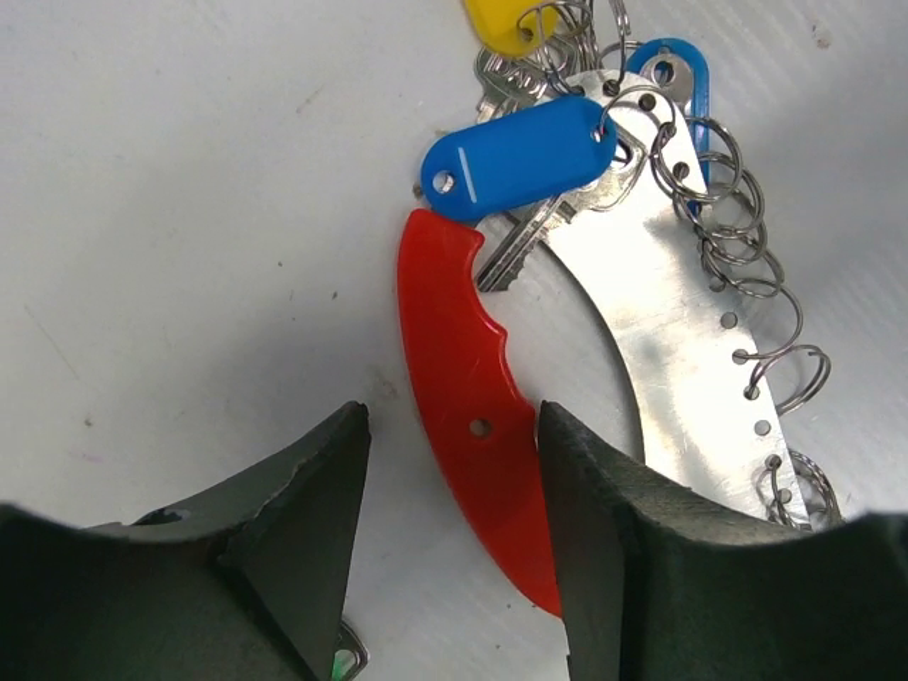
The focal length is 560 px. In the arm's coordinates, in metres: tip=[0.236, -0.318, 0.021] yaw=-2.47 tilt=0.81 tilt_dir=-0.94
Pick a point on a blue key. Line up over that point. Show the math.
Blue key: at (546, 149)
Where the gripper would land: (454, 413)
Offset right in the image ≈ 0.021 m
Offset up in the image ≈ 0.067 m
Image right, in the arm's axes = (cos(yaw), sin(yaw)) = (cos(-2.47), sin(-2.47)) = (-0.783, -0.622)
Image up, in the arm's axes = (-sin(yaw), cos(yaw)) = (0.622, -0.783)
Move = offset right × image right + offset up × image up = 0.021 × (-0.783, -0.622) + 0.067 × (0.622, -0.783) = (0.025, -0.066) m
Target = tip + move = (0.236, -0.318) + (0.025, -0.066) = (0.261, -0.384) m
Length of the move = √(0.025² + (-0.066)²) = 0.071 m
Lined up already (within 0.02 m)? 0.071 ≥ 0.02, so no
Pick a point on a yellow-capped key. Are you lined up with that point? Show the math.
Yellow-capped key: at (487, 21)
Where the gripper would land: (454, 413)
Offset right in the image ≈ 0.008 m
Offset up in the image ≈ 0.101 m
Image right, in the arm's axes = (cos(yaw), sin(yaw)) = (cos(-2.47), sin(-2.47)) = (-0.783, -0.622)
Image up, in the arm's axes = (-sin(yaw), cos(yaw)) = (0.622, -0.783)
Move = offset right × image right + offset up × image up = 0.008 × (-0.783, -0.622) + 0.101 × (0.622, -0.783) = (0.057, -0.084) m
Target = tip + move = (0.236, -0.318) + (0.057, -0.084) = (0.293, -0.402) m
Length of the move = √(0.057² + (-0.084)²) = 0.102 m
Lined up (within 0.02 m)? 0.102 ≥ 0.02, so no
